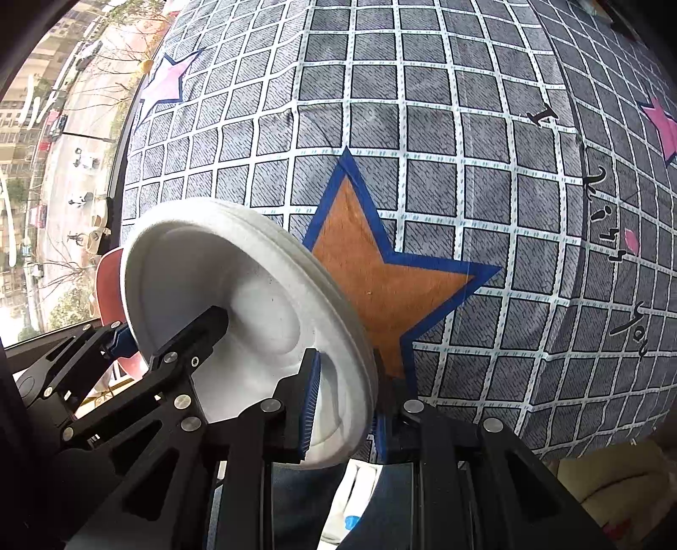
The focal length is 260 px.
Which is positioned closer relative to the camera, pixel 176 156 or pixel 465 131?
pixel 465 131

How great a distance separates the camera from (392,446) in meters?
0.068

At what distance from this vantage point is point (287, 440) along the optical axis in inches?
2.68

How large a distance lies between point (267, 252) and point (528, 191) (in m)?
0.161

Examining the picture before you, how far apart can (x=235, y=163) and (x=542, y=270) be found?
0.792 feet

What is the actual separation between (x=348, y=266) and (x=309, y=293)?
0.301ft

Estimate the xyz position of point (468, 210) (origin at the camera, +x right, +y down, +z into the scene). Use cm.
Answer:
(7.9, -4.9, 14.6)

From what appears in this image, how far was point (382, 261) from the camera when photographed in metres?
0.168

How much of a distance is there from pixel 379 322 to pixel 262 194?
4.97 inches

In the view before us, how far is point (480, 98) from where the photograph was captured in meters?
0.124

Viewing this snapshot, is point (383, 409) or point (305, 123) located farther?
point (305, 123)

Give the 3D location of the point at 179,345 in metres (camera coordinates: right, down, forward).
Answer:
(-0.086, 0.030, 0.117)

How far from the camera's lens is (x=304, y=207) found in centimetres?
17.5

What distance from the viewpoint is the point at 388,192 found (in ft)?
0.518

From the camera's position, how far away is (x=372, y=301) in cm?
17.5

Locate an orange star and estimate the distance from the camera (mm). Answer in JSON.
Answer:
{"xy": [381, 275], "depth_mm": 170}

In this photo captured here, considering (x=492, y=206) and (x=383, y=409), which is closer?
(x=383, y=409)

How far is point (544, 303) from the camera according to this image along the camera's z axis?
140 millimetres
